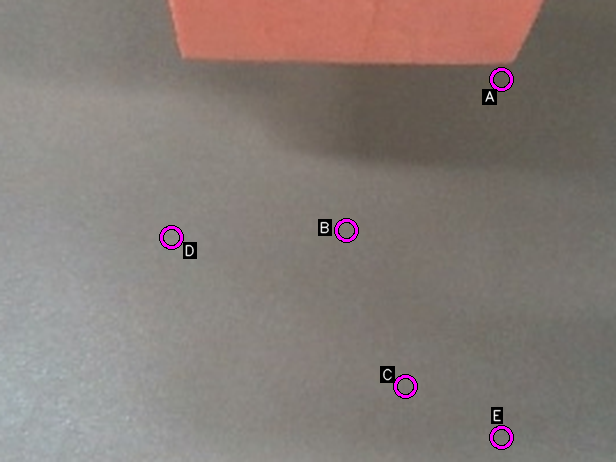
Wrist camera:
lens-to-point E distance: 22.2 cm
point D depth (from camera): 22.5 cm
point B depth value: 22.9 cm
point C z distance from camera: 22.3 cm
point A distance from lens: 24.1 cm
